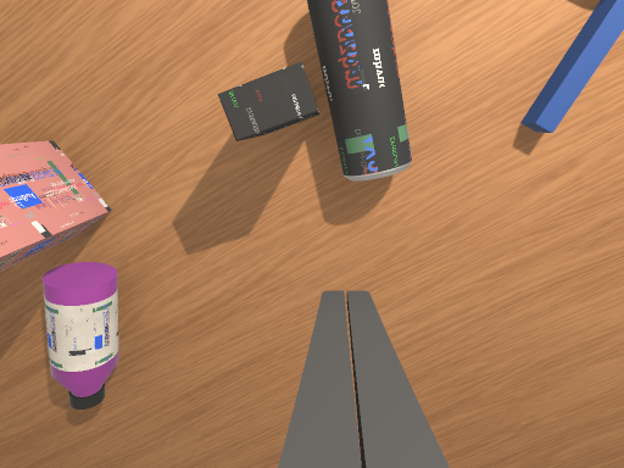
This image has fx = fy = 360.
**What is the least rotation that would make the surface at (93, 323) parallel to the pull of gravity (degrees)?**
42 deg

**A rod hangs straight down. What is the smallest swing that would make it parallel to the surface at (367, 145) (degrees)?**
75 deg

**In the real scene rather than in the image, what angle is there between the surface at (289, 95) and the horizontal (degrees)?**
0 deg

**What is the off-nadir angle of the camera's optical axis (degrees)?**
18 deg

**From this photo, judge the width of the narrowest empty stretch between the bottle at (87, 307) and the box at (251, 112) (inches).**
7.1 in

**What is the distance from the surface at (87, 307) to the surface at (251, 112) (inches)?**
8.9 in

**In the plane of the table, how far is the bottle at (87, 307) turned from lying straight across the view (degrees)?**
81 deg

